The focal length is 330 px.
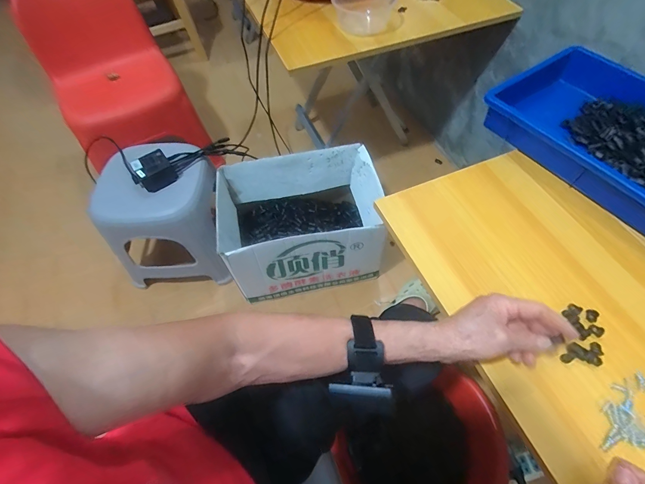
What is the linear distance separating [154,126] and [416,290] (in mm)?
908

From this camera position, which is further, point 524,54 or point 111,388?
point 524,54

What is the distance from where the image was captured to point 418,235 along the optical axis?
51.1 centimetres

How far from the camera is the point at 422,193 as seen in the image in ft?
1.645

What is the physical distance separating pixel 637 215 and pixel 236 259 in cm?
69.8

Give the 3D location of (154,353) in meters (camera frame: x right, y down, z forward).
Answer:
(-0.125, 0.083, 0.246)

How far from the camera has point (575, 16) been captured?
0.677m

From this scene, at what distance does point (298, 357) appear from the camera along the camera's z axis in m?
0.325

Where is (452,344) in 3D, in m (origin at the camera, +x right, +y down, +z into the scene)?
(0.126, 0.100, 0.323)

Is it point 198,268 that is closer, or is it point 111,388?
point 111,388

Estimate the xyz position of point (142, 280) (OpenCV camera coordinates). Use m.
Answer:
(-0.509, 0.110, 0.935)

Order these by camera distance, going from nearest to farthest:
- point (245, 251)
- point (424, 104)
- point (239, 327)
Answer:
1. point (239, 327)
2. point (245, 251)
3. point (424, 104)

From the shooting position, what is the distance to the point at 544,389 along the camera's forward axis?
14.24 inches

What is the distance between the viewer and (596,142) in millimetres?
527

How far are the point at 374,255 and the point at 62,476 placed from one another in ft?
2.414

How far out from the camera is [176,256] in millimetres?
1172

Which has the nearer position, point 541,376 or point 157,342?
point 157,342

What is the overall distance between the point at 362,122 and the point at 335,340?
1228 millimetres

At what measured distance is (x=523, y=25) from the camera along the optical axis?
0.819 m

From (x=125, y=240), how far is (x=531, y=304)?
81.6 centimetres

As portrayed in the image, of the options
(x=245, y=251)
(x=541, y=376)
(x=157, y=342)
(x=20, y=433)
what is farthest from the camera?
(x=245, y=251)

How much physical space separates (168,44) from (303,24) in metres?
1.167

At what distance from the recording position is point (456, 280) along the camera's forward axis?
507 millimetres
